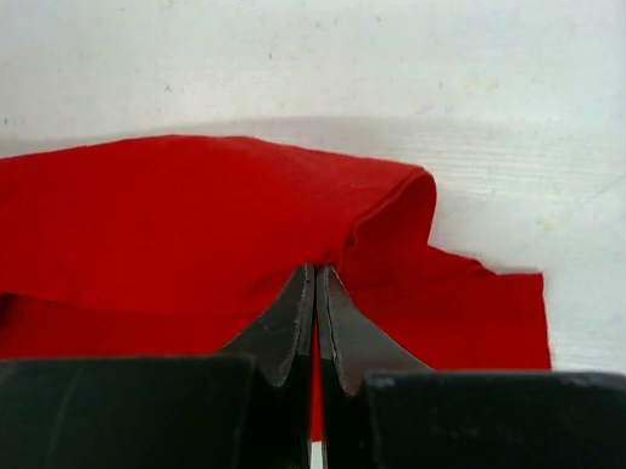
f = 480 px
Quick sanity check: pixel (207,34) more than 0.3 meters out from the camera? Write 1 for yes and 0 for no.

1

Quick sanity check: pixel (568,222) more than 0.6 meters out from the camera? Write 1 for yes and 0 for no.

0

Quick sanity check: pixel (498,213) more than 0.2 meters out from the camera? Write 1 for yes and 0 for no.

1

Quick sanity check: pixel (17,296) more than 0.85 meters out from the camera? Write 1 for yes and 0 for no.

0

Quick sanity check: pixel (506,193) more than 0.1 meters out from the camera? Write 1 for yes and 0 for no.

1

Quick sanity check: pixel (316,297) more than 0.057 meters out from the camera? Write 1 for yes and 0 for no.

1

